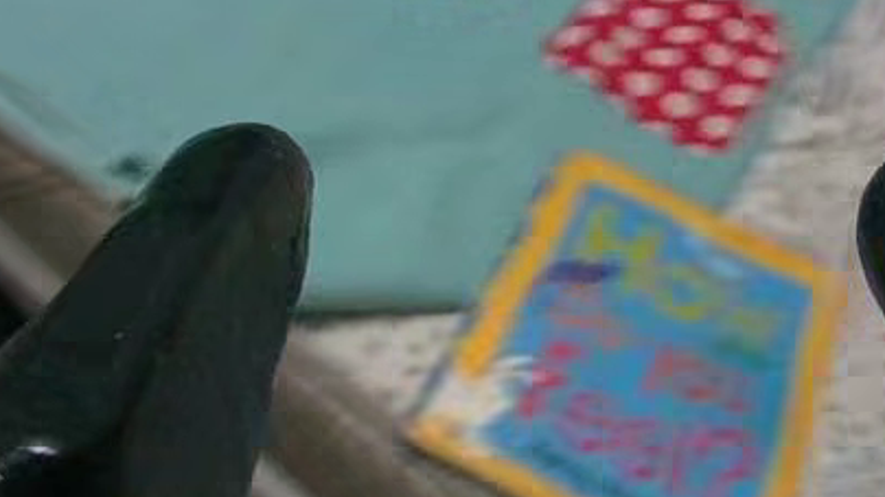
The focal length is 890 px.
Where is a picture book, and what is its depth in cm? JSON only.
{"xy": [649, 373], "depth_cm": 42.8}
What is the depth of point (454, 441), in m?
0.388
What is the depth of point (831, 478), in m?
0.416
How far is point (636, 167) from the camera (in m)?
0.516
